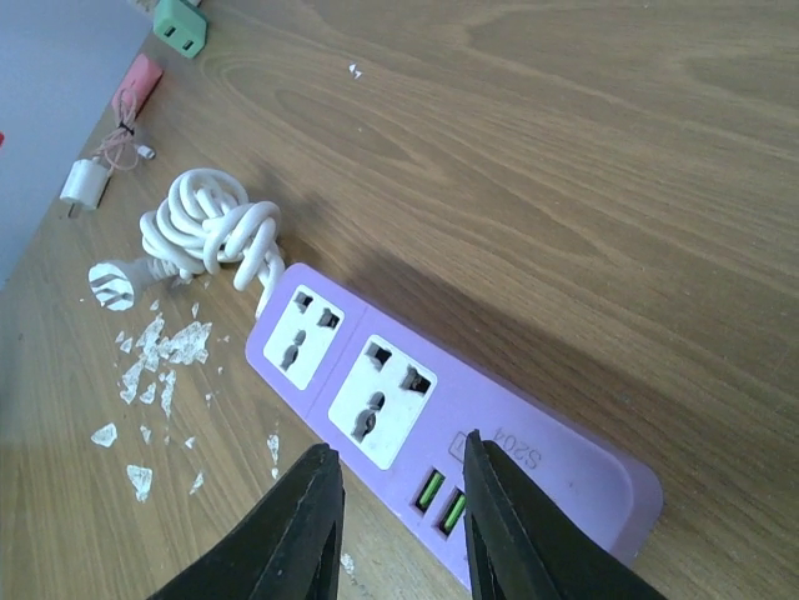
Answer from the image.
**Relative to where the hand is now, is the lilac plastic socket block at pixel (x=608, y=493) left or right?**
Right

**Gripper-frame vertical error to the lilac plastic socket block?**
Down 1.6 cm

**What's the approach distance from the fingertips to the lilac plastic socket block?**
0.9 cm

